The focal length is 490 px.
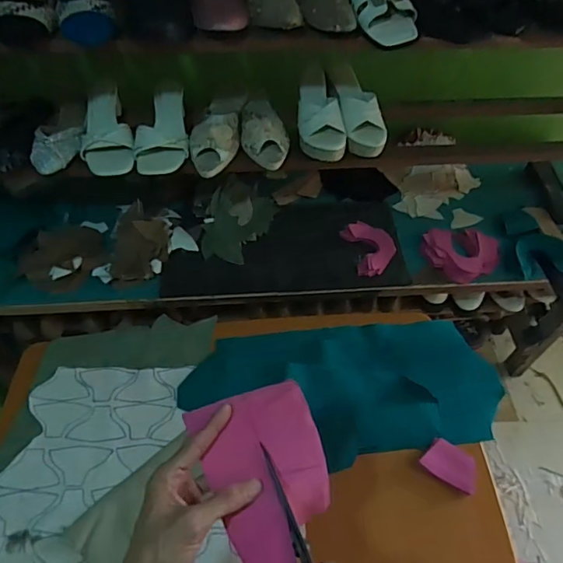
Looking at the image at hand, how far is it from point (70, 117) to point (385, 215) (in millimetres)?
719

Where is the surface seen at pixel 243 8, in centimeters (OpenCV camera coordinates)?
(-5.4, -39.3, 70.8)

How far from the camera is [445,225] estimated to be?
1.176 metres

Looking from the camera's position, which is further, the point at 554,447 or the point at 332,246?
the point at 554,447

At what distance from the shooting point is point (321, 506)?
48.5cm

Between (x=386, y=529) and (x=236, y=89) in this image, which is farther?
(x=236, y=89)

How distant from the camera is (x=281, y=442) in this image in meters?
0.460

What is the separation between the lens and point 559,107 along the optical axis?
3.806 feet

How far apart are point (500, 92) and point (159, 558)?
1232mm

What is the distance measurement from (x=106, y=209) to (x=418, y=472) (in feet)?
2.911

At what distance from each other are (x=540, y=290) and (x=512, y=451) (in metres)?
0.519

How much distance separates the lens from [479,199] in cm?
123.6

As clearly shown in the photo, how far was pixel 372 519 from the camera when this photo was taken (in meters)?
0.675

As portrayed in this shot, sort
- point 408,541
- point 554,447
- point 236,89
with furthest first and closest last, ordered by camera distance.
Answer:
point 554,447
point 236,89
point 408,541

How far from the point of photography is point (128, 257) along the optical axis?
1.050 meters

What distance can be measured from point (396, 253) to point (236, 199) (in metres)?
0.381

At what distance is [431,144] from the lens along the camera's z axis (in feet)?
4.296

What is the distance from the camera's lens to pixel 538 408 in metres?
1.536

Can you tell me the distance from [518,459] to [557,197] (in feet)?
2.542

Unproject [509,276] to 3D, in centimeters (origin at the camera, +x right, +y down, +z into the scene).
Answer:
(50.5, -1.1, 108.5)

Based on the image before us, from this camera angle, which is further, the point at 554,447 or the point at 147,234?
the point at 554,447

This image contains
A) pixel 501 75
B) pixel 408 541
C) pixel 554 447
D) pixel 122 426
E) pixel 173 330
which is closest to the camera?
pixel 408 541

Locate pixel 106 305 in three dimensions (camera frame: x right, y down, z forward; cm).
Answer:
(-36.9, 5.2, 103.4)
